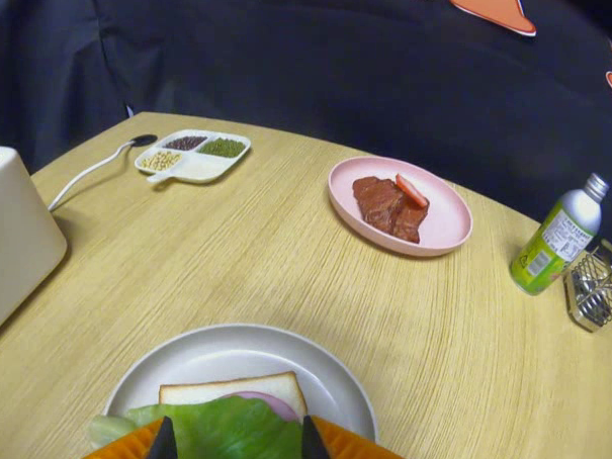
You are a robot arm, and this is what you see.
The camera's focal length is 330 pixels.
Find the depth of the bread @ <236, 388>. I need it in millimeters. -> 207 mm
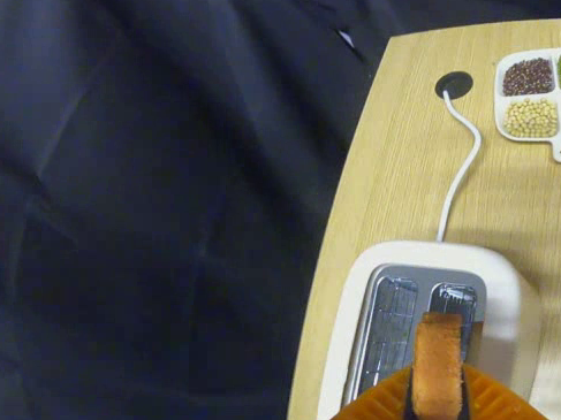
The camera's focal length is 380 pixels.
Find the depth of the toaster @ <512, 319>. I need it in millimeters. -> 160 mm
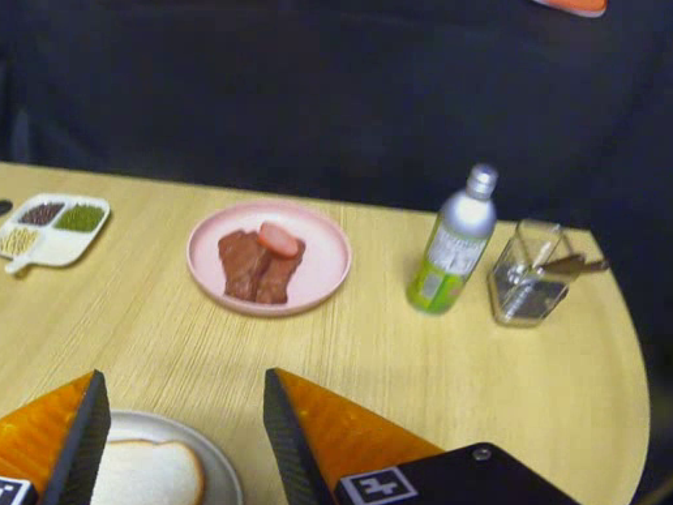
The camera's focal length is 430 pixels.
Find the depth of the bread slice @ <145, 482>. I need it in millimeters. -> 261 mm
